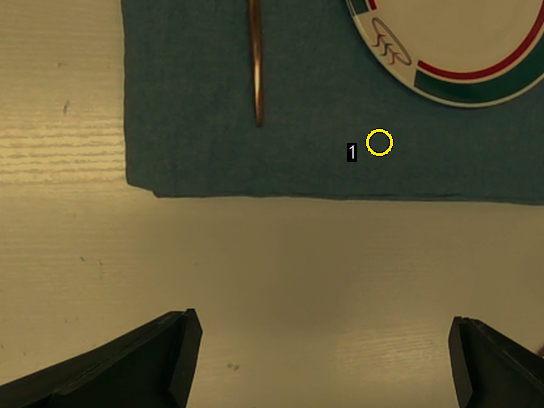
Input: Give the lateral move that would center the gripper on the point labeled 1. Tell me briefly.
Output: From here, 3.3 centimetres right.
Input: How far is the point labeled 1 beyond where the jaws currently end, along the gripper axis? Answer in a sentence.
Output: I'd say 22.6 centimetres.
